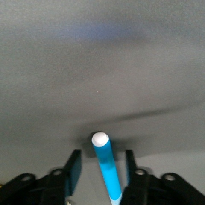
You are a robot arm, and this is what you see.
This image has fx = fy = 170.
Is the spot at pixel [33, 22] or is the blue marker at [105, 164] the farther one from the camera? Between the spot at pixel [33, 22] and the blue marker at [105, 164], the one lying at greater depth is the blue marker at [105, 164].
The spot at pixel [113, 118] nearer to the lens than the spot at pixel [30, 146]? yes
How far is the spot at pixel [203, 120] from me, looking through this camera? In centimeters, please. From where the picture was taken, the spot at pixel [203, 120] is about 13.7 cm away.
